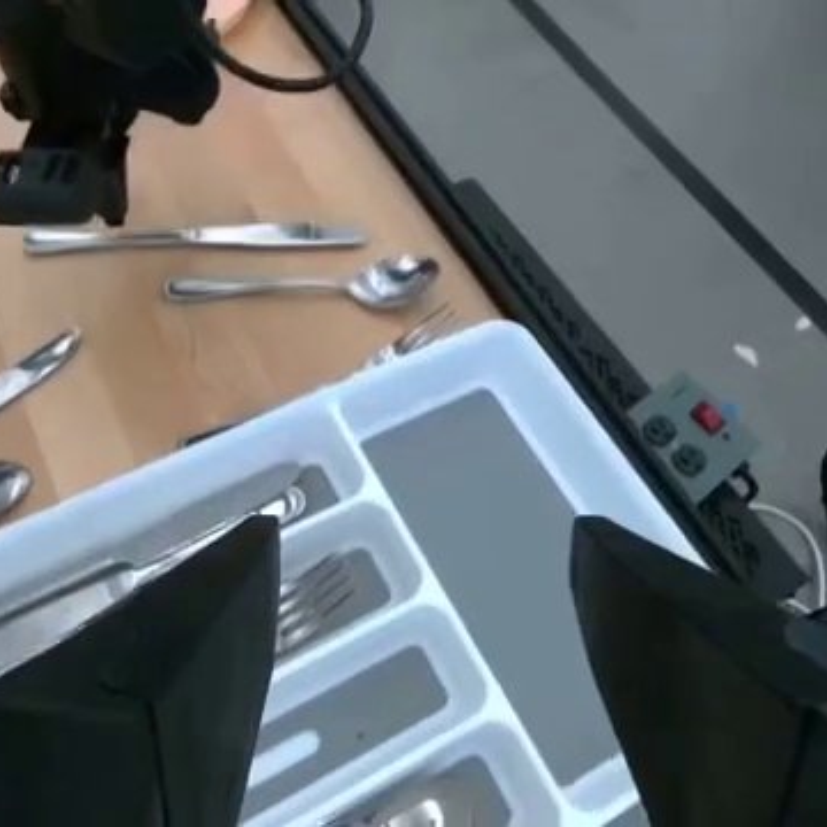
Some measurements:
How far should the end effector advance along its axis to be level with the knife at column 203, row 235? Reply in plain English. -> Roughly 42.5 cm.
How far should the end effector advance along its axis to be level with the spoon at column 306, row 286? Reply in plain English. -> Roughly 39.8 cm.
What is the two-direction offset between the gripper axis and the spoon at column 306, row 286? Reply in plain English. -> Move the gripper 4.3 cm to the left and 3.6 cm down.
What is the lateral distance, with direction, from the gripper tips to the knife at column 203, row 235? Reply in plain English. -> 11.5 cm to the left, approximately.
